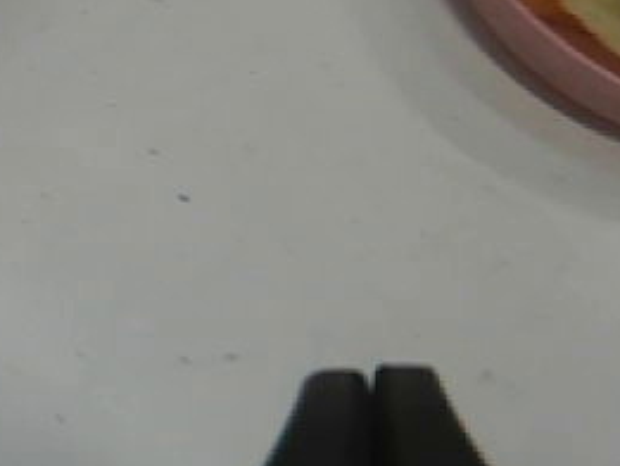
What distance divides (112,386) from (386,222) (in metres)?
0.110

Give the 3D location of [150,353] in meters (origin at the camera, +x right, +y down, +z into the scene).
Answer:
(-0.046, 0.035, 0.345)

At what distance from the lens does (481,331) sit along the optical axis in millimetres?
381

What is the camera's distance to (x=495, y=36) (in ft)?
1.501

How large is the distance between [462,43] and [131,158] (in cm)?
14.5

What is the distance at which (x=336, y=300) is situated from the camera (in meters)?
0.373

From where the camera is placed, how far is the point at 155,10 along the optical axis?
419 millimetres

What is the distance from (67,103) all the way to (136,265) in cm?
6.4

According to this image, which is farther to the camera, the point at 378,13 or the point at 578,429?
the point at 378,13

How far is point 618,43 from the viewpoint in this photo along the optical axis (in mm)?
446

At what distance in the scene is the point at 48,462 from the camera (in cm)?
32.1

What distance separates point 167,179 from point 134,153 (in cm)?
1.4

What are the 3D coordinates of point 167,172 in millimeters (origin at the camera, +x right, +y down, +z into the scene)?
(-46, -20, 382)

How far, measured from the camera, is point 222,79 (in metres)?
0.410

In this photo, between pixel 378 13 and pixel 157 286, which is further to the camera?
pixel 378 13

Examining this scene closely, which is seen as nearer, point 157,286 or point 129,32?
point 157,286

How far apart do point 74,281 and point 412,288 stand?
107 mm

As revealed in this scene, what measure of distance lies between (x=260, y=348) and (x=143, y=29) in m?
0.128

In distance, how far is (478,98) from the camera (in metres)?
0.439

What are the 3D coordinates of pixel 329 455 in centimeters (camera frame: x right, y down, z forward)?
(0.2, 1.9, 9.9)

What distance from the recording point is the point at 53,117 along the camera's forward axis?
38.1 cm
